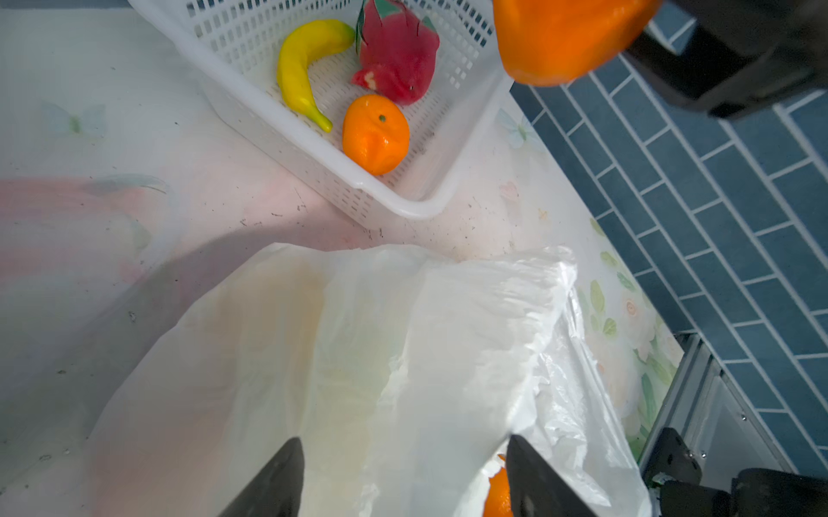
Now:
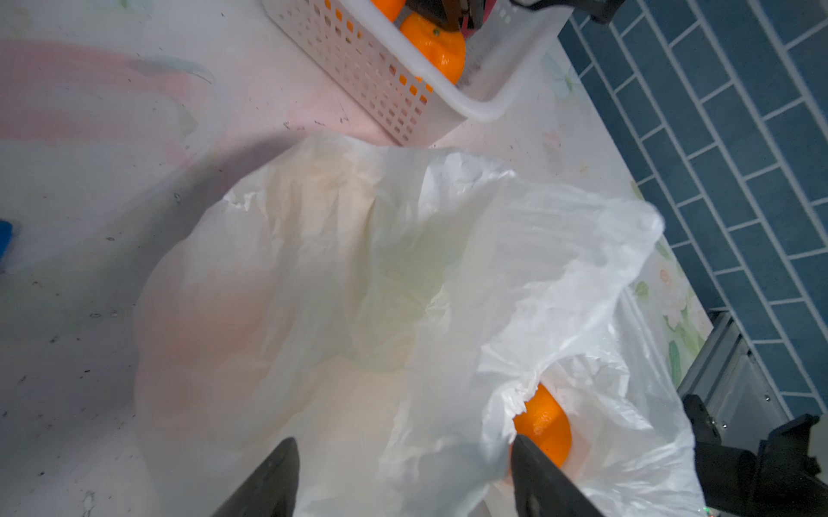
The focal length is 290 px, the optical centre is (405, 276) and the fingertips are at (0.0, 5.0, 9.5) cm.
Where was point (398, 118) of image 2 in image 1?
[351, 206]
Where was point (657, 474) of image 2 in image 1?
out of view
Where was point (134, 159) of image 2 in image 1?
[86, 284]
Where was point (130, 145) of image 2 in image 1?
[82, 271]
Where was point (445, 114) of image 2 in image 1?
[391, 209]
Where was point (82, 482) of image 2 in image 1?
out of view
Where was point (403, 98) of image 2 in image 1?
[352, 195]
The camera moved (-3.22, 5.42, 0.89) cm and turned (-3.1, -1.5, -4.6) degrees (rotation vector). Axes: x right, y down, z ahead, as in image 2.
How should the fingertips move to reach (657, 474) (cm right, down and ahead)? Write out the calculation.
In image 1: out of view, so can't triangulate
Estimated depth ≈ 18.3 cm
Right of the camera ≈ 16.1 cm
Down from the camera ≈ 11.7 cm
From the fingertips = (right, down, depth) - fingertips = (16.1, 11.7, 18.3) - (0.0, 5.0, 9.5) = (16.1, 6.7, 8.8) cm
Between the fingers? no
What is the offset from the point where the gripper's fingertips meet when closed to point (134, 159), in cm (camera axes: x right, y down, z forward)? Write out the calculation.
In image 1: (86, 284)
Lens distortion: small, but non-square pixels can throw off triangulation
Estimated depth ≈ 20.9 cm
Right of the camera ≈ -19.5 cm
Down from the camera ≈ -8.0 cm
From the fingertips = (right, down, depth) - fingertips = (-19.5, -8.0, 20.9) - (0.0, 5.0, 9.5) = (-19.5, -13.0, 11.4) cm
Between the fingers? no
